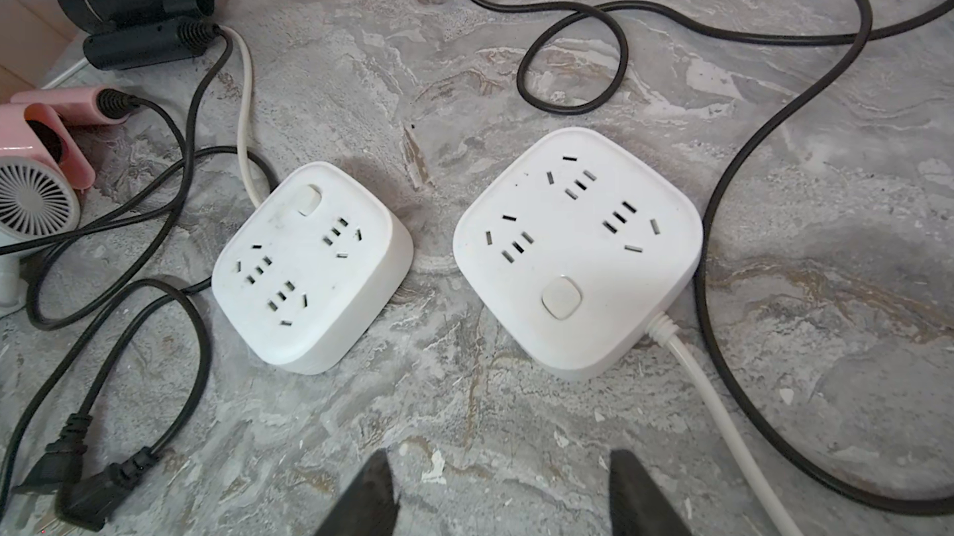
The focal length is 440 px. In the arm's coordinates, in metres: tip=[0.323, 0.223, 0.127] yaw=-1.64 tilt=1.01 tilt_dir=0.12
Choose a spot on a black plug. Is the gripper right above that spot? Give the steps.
Black plug: pixel (85, 503)
Going straight down, the gripper lands at: (582, 488)
Gap right in the image ≈ -0.254 m
Gap up in the image ≈ -0.009 m
Image right, in the arm's axes = (cos(yaw), sin(yaw)) = (cos(-1.64), sin(-1.64)) = (-0.069, -0.998)
Image up, in the arm's axes = (-sin(yaw), cos(yaw)) = (0.998, -0.069)
Move = gap right × image right + gap up × image up = -0.254 × (-0.069, -0.998) + (-0.009) × (0.998, -0.069) = (0.009, 0.254) m
Target = tip + move = (0.323, 0.223) + (0.009, 0.254) = (0.332, 0.477) m
Length of the move = √(0.009² + 0.254²) = 0.254 m
Lined up (within 0.02 m)? 0.254 ≥ 0.02, so no
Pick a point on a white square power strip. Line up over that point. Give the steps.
White square power strip: pixel (580, 233)
Going straight down, the gripper lands at: (582, 488)
Gap right in the image ≈ 0.011 m
Gap up in the image ≈ 0.097 m
Image right, in the arm's axes = (cos(yaw), sin(yaw)) = (cos(-1.64), sin(-1.64)) = (-0.069, -0.998)
Image up, in the arm's axes = (-sin(yaw), cos(yaw)) = (0.998, -0.069)
Move = gap right × image right + gap up × image up = 0.011 × (-0.069, -0.998) + 0.097 × (0.998, -0.069) = (0.096, -0.018) m
Target = tip + move = (0.323, 0.223) + (0.096, -0.018) = (0.419, 0.205) m
Length of the move = √(0.096² + (-0.018)²) = 0.098 m
Already lined up (within 0.02 m)? 0.098 ≥ 0.02, so no
